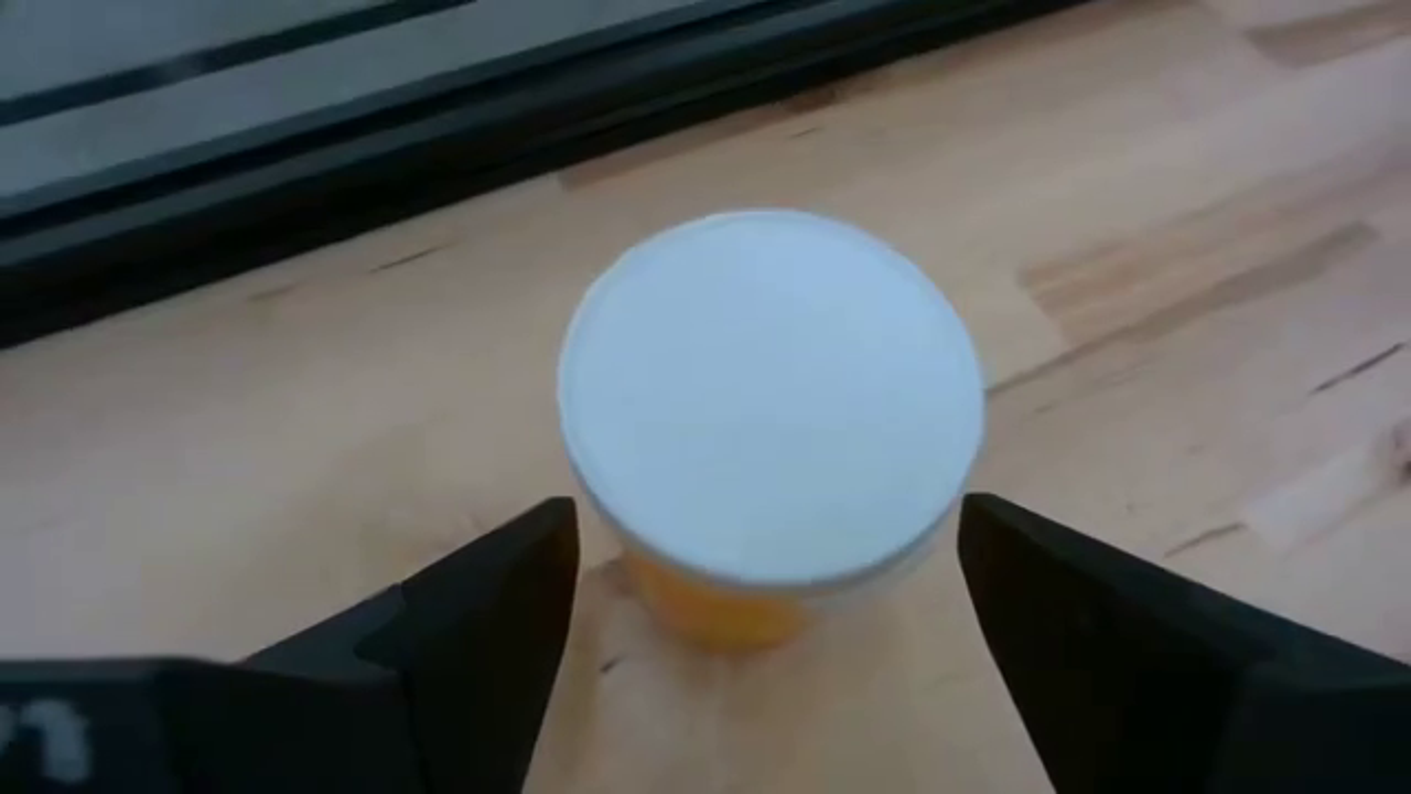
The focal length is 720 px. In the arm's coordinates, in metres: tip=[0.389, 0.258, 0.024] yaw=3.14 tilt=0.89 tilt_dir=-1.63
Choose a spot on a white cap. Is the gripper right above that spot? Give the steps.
White cap: pixel (777, 486)
Going straight down, the gripper lands at: (777, 528)
Gap right in the picture ~ -0.004 m
Gap up in the picture ~ -0.003 m
Picture right, in the arm's axes = (cos(yaw), sin(yaw)) = (cos(3.14), sin(3.14)) = (-1.000, 0.002)
Picture up, in the arm's axes = (-sin(yaw), cos(yaw)) = (-0.002, -1.000)
Move = gap right * picture right + gap up * picture up = -0.004 * (-1.000, 0.002) + (-0.003) * (-0.002, -1.000) = (0.004, 0.003) m
New position = tip + move = (0.389, 0.258) + (0.004, 0.003) = (0.393, 0.261) m
Distance to move = sqrt(0.004**2 + 0.003**2) = 0.005 m
Lined up (within 0.02 m)? 0.005 < 0.02, so yes
